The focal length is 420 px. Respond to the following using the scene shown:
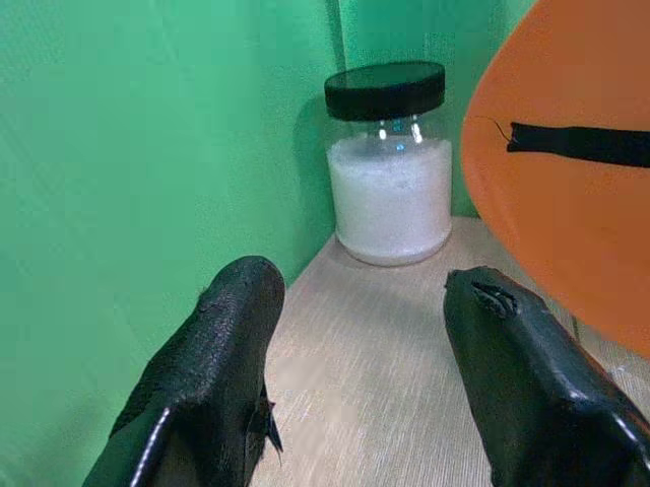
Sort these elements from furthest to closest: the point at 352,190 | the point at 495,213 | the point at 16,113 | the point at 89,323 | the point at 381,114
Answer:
the point at 352,190, the point at 381,114, the point at 495,213, the point at 89,323, the point at 16,113

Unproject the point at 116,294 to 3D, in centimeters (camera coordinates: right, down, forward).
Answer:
(-11.8, 2.9, 23.0)

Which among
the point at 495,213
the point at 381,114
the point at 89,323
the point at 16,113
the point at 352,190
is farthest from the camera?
the point at 352,190

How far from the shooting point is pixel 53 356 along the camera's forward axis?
20.4 cm

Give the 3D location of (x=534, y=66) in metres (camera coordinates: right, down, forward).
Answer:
(0.115, -0.098, 0.231)

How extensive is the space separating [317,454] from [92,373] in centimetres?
13.2

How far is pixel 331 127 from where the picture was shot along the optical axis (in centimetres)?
35.1

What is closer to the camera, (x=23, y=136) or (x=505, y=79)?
(x=23, y=136)

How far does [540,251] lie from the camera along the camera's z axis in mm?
257

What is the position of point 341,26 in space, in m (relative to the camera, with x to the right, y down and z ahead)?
(0.012, -0.204, 0.393)

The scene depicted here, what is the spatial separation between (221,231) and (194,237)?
2.6cm

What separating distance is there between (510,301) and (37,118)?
21.2cm

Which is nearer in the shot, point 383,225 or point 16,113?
point 16,113

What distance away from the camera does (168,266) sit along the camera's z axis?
0.26m

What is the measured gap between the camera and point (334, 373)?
0.29 meters

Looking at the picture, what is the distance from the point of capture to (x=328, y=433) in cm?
25.0

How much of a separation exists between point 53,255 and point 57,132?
0.06 metres

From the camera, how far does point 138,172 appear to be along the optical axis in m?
0.24

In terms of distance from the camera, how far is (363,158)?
1.126 ft

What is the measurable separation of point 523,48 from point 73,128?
0.24 m

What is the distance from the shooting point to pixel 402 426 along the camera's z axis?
24.6cm

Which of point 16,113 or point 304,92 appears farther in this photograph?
point 304,92

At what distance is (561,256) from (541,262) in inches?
0.48
